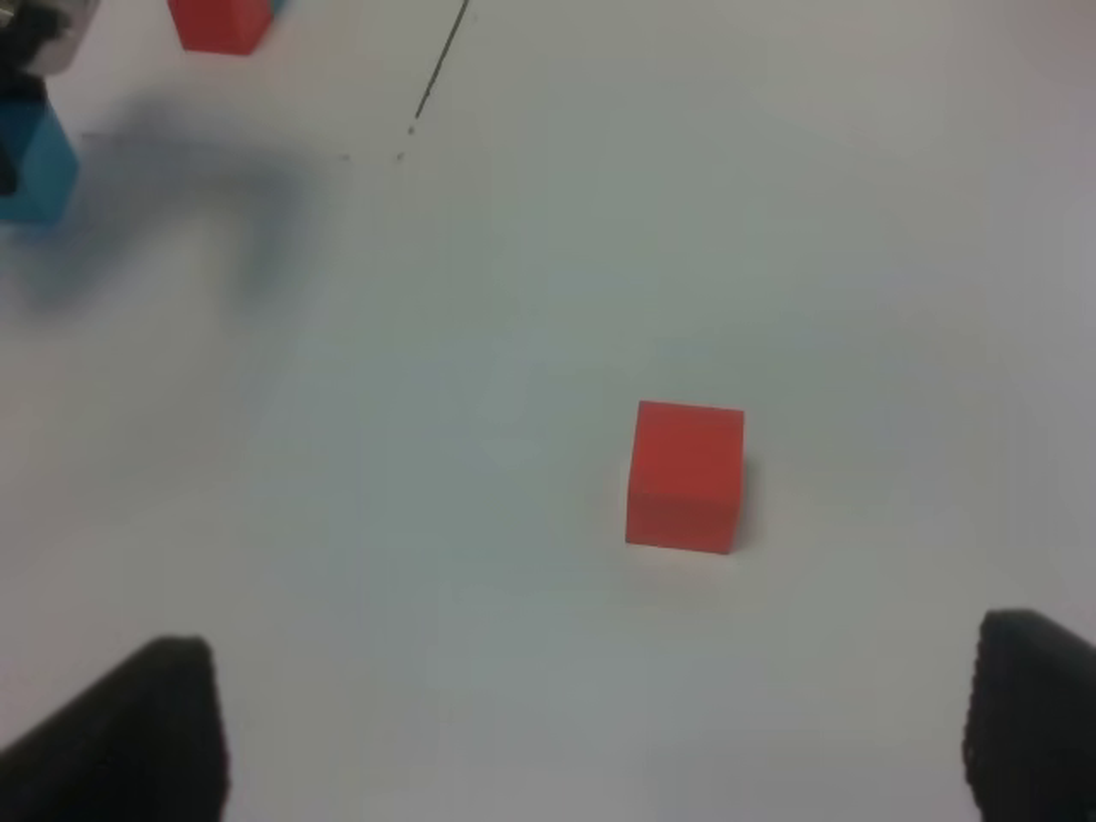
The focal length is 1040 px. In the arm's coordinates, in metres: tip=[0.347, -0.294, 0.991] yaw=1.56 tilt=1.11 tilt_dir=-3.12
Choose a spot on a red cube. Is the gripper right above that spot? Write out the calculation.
Red cube: at (685, 476)
Where the gripper would land: below the picture
Offset right in the picture ≈ 0.041 m
Offset up in the picture ≈ 0.169 m
Picture right, in the arm's axes = (cos(yaw), sin(yaw)) = (cos(1.56), sin(1.56)) = (0.011, 1.000)
Picture up, in the arm's axes = (-sin(yaw), cos(yaw)) = (-1.000, 0.011)
Move = offset right × picture right + offset up × picture up = 0.041 × (0.011, 1.000) + 0.169 × (-1.000, 0.011) = (-0.169, 0.043) m
New position = tip + move = (0.347, -0.294) + (-0.169, 0.043) = (0.178, -0.251) m
Length of the move = √((-0.169)² + 0.043²) = 0.174 m
Lined up (within 0.02 m)? 0.174 ≥ 0.02, so no
